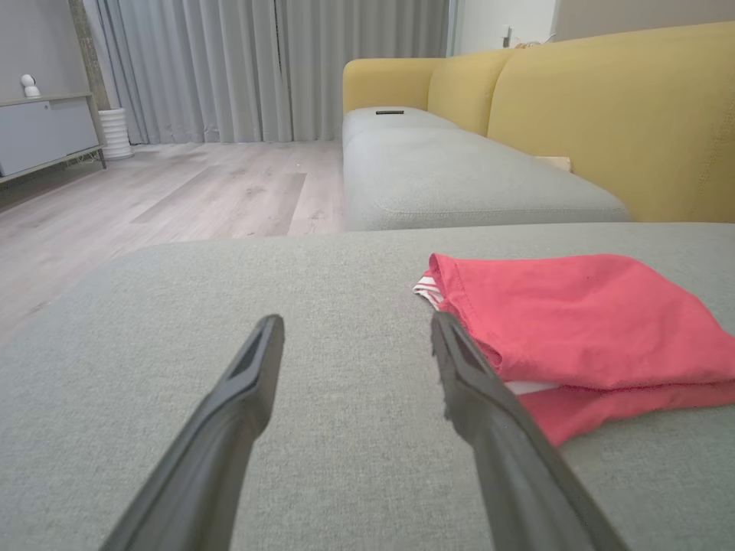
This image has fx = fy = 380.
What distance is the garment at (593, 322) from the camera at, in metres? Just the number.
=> 0.27
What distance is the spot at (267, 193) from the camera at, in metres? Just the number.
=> 2.05
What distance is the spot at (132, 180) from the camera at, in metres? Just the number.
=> 2.32
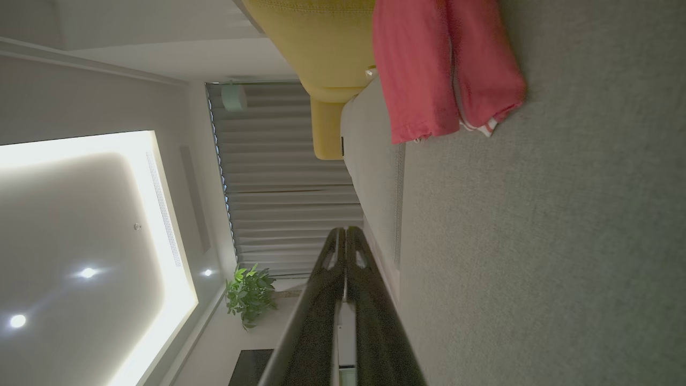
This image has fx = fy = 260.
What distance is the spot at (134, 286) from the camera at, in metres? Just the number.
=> 2.61
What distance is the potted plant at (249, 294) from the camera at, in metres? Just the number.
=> 3.45
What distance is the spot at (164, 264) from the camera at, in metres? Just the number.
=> 3.09
